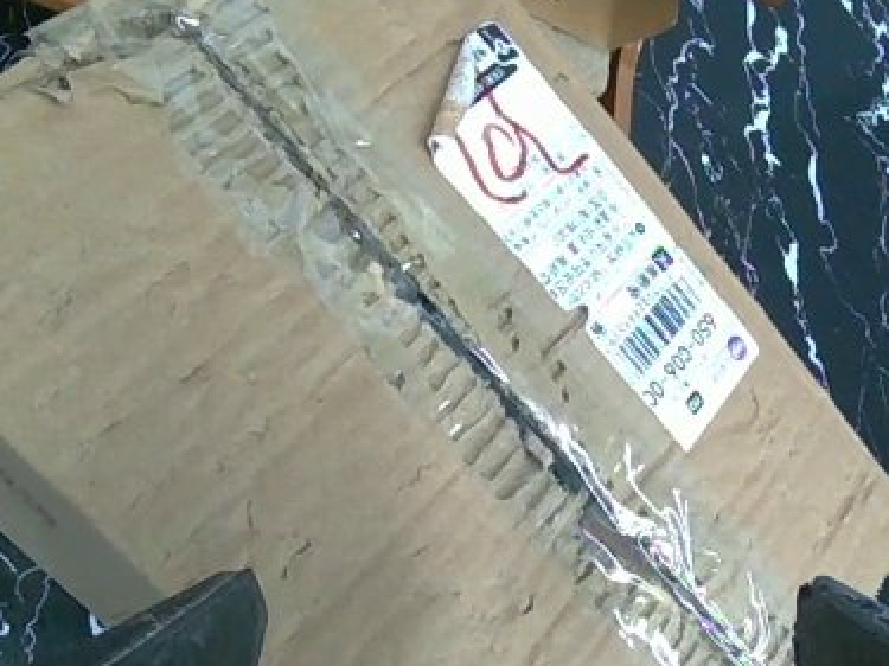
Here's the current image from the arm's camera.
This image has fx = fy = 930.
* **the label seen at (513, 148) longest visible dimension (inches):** 4.7
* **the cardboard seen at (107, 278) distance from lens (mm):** 196
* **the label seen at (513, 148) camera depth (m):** 0.256
